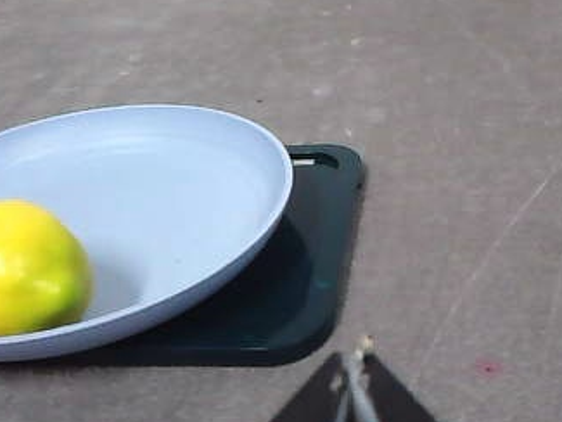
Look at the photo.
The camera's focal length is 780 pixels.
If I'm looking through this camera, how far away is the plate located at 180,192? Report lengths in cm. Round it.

Its depth is about 39 centimeters.

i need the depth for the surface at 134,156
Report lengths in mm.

The depth is 429 millimeters.

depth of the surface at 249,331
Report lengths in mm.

308 millimeters from the camera.

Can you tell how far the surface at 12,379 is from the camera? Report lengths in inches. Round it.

Close to 12 inches.

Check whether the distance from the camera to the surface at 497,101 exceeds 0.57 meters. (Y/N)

N.

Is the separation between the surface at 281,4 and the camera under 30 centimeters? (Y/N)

N.

